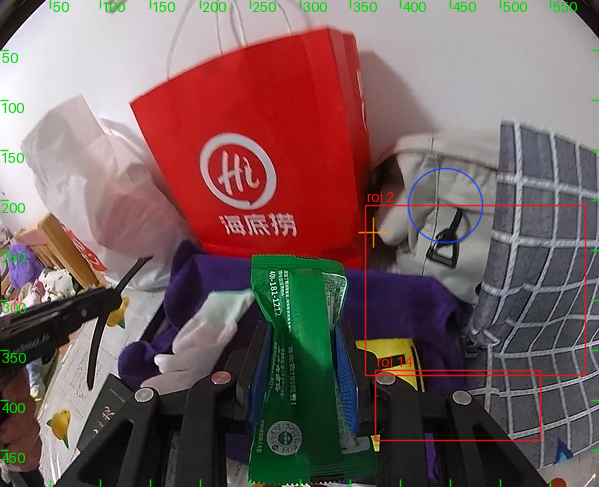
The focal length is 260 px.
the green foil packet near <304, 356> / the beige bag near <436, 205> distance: 20 cm.
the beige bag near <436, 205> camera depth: 22 cm.
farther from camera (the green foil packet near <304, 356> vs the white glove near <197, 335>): The white glove.
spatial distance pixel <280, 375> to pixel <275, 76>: 20 cm.
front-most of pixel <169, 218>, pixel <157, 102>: Pixel <157, 102>.
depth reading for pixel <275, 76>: 17 cm.
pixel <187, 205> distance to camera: 30 cm.
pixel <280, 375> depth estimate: 9 cm.
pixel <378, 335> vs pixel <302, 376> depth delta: 15 cm.
